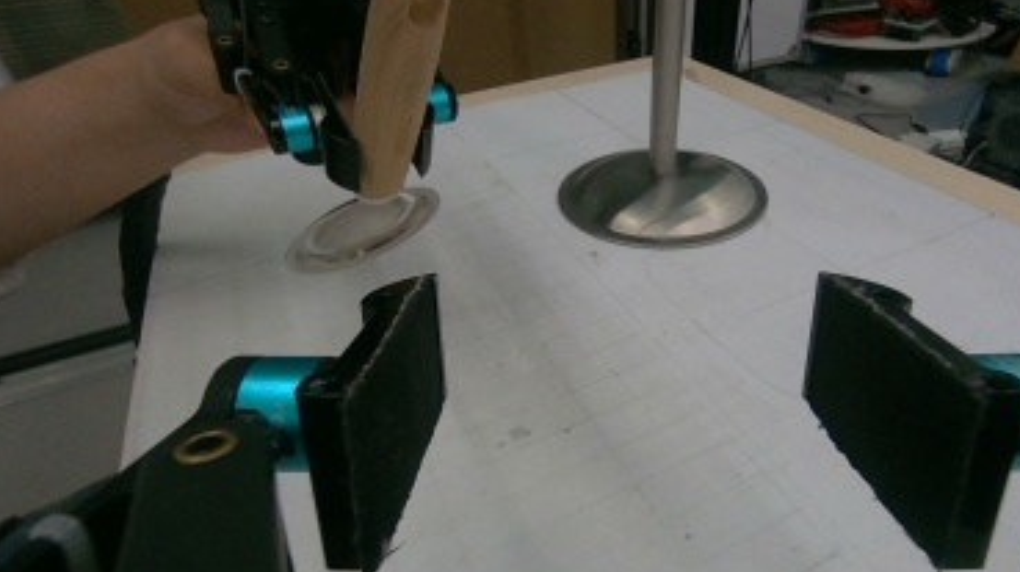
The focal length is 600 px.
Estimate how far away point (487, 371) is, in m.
0.298
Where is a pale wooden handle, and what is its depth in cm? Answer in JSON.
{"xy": [385, 125], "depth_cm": 18.1}
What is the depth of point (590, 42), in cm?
196.2
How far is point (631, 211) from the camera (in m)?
0.406
